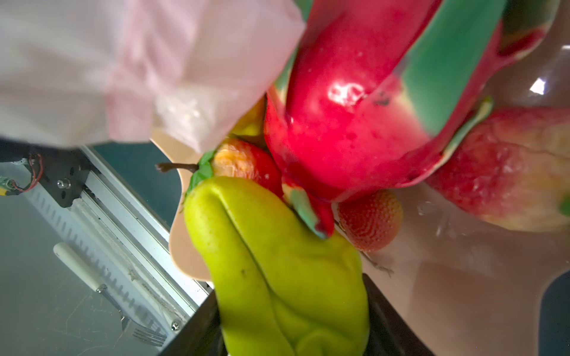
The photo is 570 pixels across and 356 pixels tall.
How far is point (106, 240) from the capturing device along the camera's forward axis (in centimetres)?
24.7

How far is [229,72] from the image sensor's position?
4.5 cm

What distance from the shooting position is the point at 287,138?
0.243 feet

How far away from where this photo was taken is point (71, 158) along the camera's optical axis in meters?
0.24

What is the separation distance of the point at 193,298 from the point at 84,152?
0.21 metres

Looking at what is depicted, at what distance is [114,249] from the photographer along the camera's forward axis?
245 millimetres

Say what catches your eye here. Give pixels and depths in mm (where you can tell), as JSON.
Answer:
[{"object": "green fruit", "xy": [278, 277]}, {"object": "dragon fruit", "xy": [339, 123], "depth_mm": 62}]

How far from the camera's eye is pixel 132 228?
0.23 m

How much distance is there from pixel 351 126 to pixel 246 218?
0.04 m

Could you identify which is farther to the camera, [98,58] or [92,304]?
[92,304]

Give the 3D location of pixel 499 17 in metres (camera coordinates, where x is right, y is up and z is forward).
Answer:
(0.054, 0.038, 0.052)

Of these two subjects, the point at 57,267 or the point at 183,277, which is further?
the point at 57,267

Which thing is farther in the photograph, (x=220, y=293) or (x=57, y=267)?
(x=57, y=267)

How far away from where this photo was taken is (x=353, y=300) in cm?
6.8

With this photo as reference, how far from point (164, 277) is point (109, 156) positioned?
0.15 meters

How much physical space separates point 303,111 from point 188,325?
0.07 m

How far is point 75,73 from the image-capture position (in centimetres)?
3.9

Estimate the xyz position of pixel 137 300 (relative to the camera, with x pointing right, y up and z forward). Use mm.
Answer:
(-188, -146, 243)
